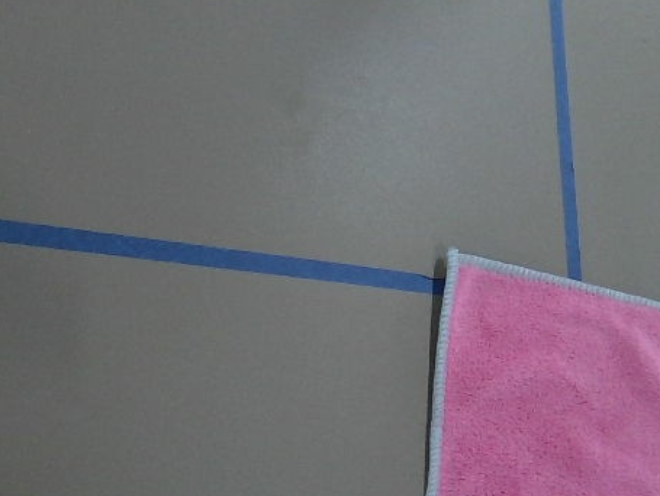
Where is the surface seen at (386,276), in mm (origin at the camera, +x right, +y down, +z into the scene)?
(29, 15, 352)

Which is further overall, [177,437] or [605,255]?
[605,255]

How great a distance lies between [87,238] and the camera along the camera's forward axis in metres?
0.296

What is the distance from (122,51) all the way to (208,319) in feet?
0.444

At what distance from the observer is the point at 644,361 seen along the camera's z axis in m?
0.398

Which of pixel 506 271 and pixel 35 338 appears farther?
pixel 506 271

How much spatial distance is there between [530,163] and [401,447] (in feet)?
0.613

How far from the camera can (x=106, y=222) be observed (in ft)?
0.990

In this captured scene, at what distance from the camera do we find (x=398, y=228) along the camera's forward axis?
36.2 centimetres

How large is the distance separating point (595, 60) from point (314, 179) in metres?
0.222

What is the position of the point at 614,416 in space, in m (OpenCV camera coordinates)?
(0.160, 0.096, 0.383)

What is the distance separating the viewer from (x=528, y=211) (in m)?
0.399

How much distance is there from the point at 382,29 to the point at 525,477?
25.6cm

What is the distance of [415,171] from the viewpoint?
1.229 feet

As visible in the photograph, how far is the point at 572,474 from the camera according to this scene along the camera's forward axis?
1.188 feet

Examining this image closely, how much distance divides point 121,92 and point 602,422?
310mm

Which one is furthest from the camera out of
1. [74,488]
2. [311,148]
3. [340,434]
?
[311,148]

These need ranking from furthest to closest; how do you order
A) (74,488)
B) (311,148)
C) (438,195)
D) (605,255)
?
(605,255), (438,195), (311,148), (74,488)

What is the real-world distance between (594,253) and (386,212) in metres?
0.139

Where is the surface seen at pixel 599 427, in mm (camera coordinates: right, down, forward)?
(150, 100, 377)

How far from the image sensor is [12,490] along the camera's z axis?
26.1 centimetres

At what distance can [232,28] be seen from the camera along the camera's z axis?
35.1 centimetres

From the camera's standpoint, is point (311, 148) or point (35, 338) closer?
point (35, 338)
